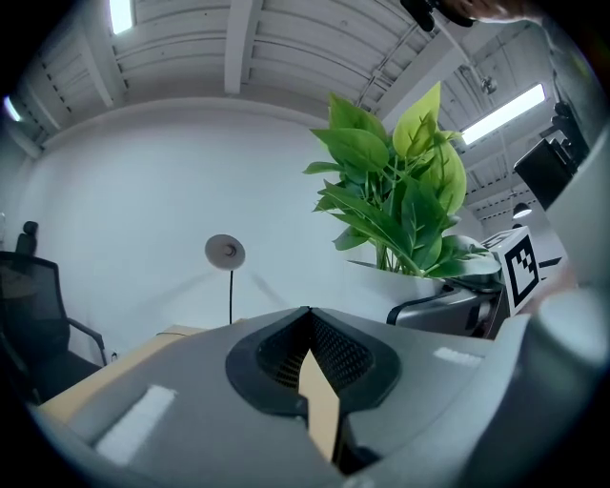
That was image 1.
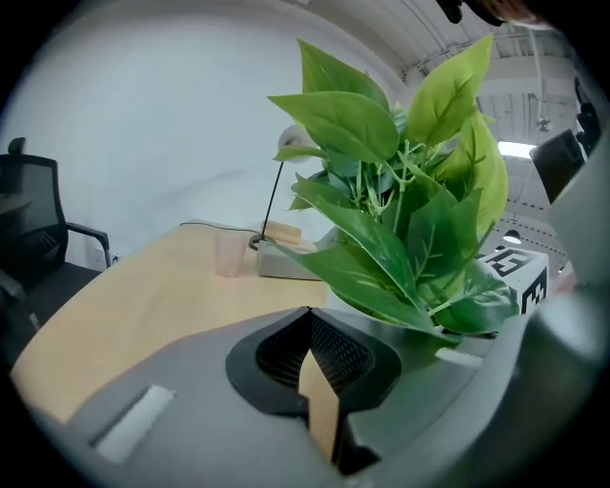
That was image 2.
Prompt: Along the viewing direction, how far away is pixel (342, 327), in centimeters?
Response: 7.6

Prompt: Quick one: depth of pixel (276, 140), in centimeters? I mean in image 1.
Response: 105.6

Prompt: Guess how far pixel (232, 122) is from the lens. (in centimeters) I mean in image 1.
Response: 94.9

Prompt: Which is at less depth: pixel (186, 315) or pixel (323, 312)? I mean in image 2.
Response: pixel (323, 312)

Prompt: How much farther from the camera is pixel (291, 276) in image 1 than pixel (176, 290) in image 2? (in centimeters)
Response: 68.5

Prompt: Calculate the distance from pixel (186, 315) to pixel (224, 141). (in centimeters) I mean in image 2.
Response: 84.6

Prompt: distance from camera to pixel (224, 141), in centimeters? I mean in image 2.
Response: 62.7

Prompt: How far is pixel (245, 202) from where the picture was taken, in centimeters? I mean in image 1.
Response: 87.9

